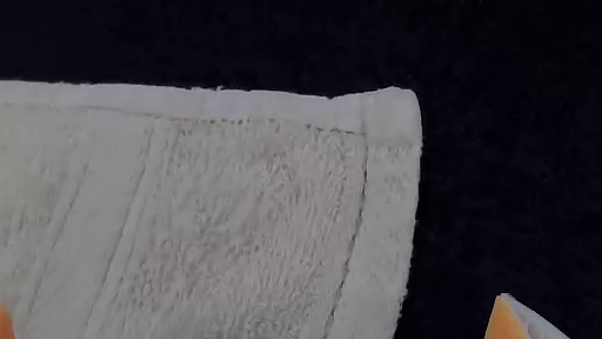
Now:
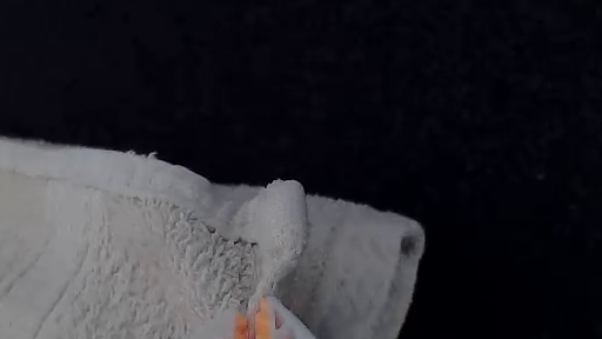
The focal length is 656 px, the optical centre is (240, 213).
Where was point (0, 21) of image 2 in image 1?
out of view
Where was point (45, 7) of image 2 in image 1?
out of view
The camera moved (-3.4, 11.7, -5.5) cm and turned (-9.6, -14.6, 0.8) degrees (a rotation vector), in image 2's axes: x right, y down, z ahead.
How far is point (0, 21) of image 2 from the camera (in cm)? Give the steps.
Match in image 1: out of view, so can't triangulate
Depth ≈ 31.5 cm
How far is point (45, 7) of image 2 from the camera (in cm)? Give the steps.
Match in image 1: out of view, so can't triangulate
Depth ≈ 29.5 cm
